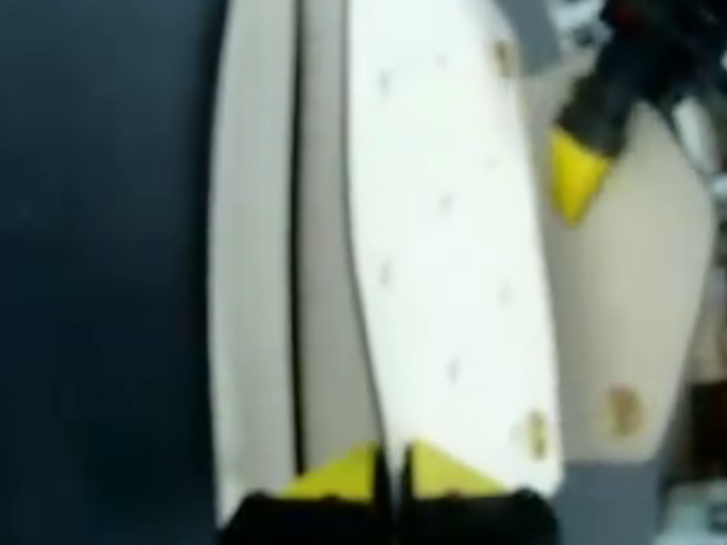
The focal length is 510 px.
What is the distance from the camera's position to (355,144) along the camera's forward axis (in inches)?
4.21

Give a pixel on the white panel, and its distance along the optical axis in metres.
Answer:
(426,206), 0.127 metres

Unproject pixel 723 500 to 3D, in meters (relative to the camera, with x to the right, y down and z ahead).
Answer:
(2.291, 1.519, 2.446)

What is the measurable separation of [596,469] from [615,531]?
0.263ft

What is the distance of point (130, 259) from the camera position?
0.406 ft

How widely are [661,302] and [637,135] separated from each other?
70 millimetres

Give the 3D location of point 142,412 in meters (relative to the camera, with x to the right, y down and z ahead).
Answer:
(-0.057, 0.036, 0.118)

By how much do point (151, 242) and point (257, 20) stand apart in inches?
3.35

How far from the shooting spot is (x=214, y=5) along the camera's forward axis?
6.13 inches

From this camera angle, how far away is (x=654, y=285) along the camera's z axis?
0.171 metres

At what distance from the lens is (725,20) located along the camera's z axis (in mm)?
137

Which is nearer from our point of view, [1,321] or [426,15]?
[1,321]

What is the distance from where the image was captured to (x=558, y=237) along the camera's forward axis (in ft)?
0.716

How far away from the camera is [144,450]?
116 millimetres

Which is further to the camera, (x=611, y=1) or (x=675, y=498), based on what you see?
(x=675, y=498)

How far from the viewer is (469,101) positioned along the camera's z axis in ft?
0.512

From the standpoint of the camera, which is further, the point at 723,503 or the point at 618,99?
the point at 723,503

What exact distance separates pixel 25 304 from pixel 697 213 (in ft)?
0.691
